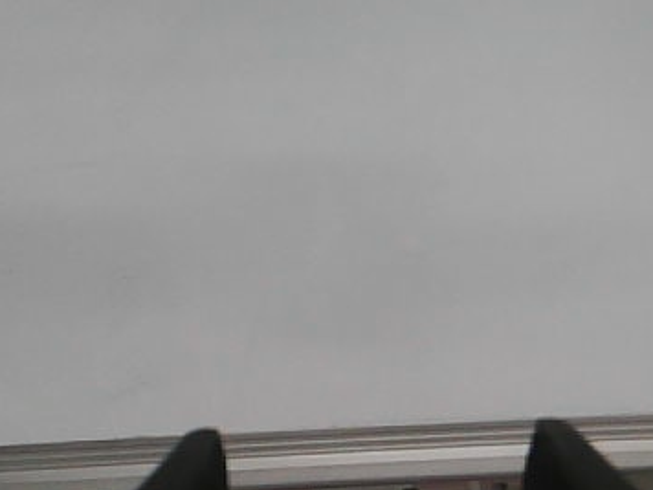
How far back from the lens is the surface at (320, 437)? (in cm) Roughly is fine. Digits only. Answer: 29
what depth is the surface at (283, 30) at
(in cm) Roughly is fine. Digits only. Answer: 25
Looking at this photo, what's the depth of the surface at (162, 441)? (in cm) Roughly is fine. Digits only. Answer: 30
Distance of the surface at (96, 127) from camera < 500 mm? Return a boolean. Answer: True
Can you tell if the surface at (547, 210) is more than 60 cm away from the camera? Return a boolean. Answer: False
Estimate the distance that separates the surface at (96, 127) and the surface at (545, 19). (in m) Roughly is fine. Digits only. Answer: 0.13
